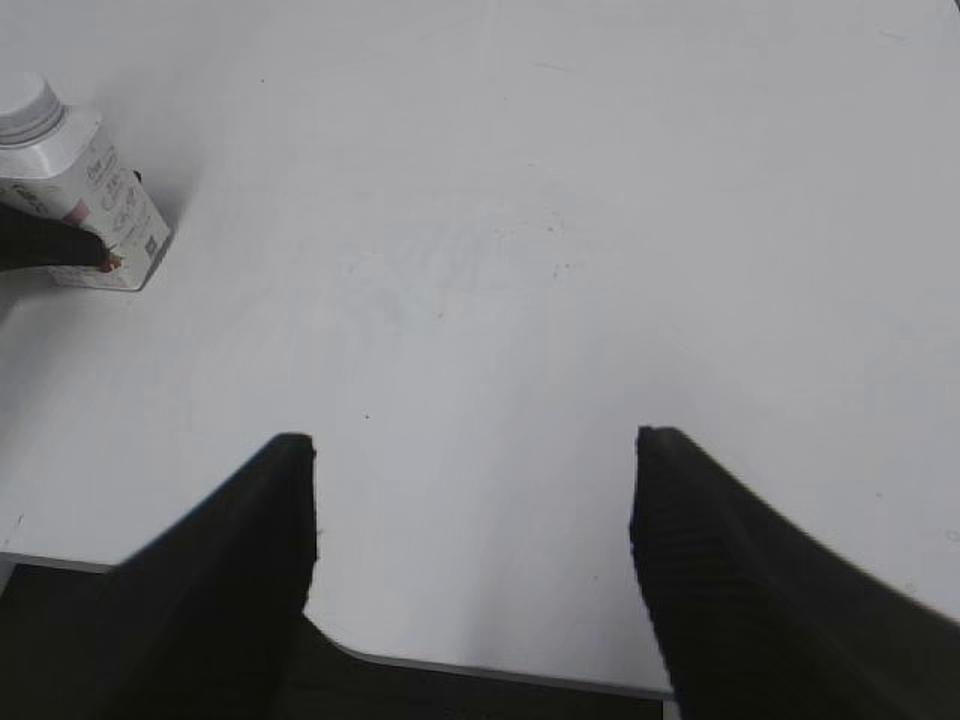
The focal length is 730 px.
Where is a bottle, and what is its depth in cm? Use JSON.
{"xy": [84, 194], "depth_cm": 39.5}
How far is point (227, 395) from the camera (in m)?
0.401
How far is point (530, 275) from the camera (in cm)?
44.2
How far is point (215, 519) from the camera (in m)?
0.090
